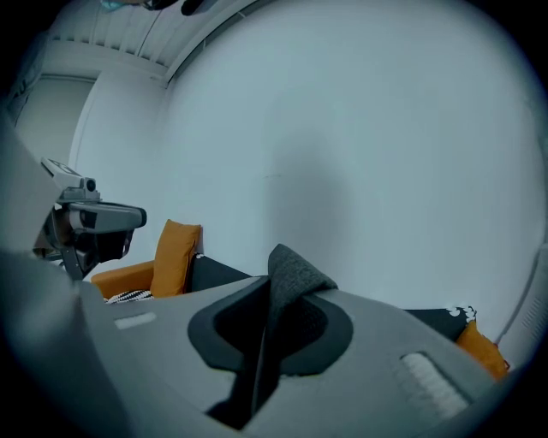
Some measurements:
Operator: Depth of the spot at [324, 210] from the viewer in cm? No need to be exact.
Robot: 32
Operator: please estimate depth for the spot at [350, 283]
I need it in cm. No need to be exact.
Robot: 29
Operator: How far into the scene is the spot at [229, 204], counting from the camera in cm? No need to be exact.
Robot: 50
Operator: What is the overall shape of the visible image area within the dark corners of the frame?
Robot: Roughly circular
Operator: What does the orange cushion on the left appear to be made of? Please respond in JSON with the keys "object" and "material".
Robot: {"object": "orange cushion", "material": "fabric"}
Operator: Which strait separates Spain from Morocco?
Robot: The Strait of Gibraltar
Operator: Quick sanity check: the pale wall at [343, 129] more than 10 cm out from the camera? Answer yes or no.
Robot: Yes
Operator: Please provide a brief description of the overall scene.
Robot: The photograph is a wide-angle view of an indoor space with a large, plain, pale wall and a ridged ceiling partly visible at the upper left. Grey and black equipment occupies the foreground, with another mechanical device at the left. Orange and dark cushioned furnishings can be seen along the base of the wall.
